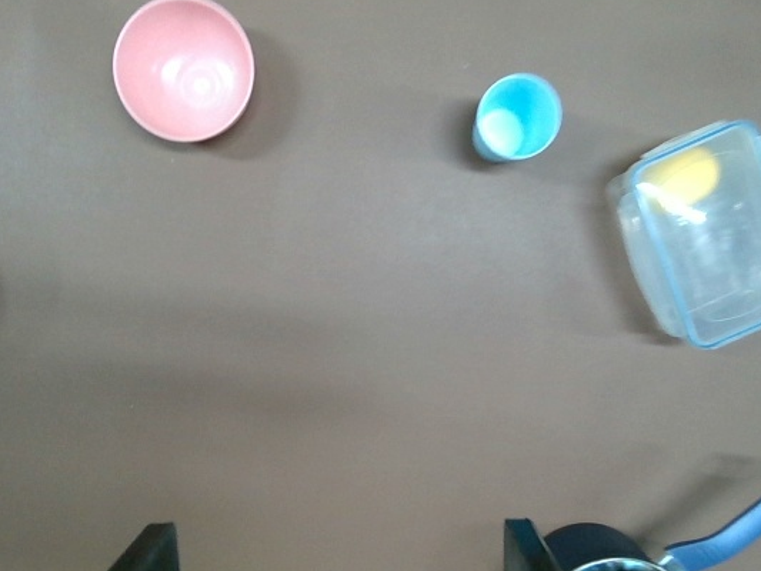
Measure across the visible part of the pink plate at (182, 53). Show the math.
True span ≈ 13.7 cm
Opposite edges: (113, 67), (253, 67)
Span in the image = 253 − 113 = 140 px
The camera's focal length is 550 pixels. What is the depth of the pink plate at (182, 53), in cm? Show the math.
Distance = focal length × true span ÷ span in the image = 550 × 13.7 ÷ 140 = 53.8 cm
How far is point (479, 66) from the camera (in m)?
0.584
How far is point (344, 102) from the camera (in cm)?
58.7
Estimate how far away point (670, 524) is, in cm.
65.0
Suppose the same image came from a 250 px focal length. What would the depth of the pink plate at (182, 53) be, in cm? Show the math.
Distance = focal length × true span ÷ span in the image = 250 × 13.7 ÷ 140 = 24.5 cm
